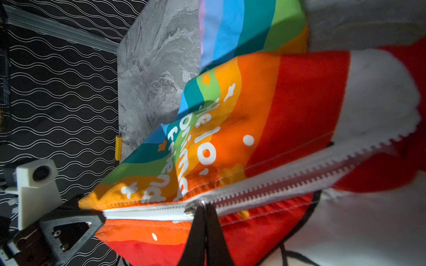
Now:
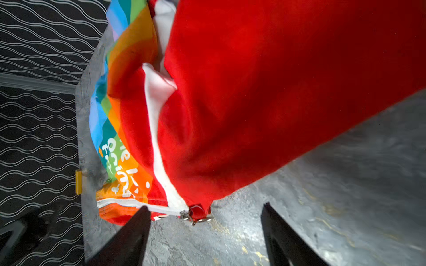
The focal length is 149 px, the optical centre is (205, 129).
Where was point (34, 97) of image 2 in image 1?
[77, 51]
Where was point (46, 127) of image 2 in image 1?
[88, 86]
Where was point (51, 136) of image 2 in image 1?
[92, 96]
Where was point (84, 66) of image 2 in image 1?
[132, 19]
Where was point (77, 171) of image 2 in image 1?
[117, 137]
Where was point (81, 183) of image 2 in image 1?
[121, 150]
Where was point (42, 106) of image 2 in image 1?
[84, 62]
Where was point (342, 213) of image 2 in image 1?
out of view
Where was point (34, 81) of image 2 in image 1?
[77, 32]
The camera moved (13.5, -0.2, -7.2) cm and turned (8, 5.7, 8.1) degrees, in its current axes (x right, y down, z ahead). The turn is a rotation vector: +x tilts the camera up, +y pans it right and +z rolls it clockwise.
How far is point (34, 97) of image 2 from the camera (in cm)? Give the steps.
Match in image 1: (77, 51)
Lens distortion: small, but non-square pixels can throw off triangulation
Depth ≈ 62.8 cm
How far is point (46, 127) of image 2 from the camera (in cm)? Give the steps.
Match in image 1: (88, 86)
Lens distortion: small
With the camera's turn undone = (88, 86) rotated by (-8, -5.7, -8.1) degrees = (61, 124)
Parallax in x = 61 − 46 = 15 px
Pixels from centre = 61 − 205 = -144 px
Depth = (focal length × move right − pixels from centre × move ahead) ÷ parallax = (149 × 13.5 − (-144) × (-7.2)) ÷ 15 = (2011.5 − 1036.8) ÷ 15 = 974.7 ÷ 15 = 65.0 cm
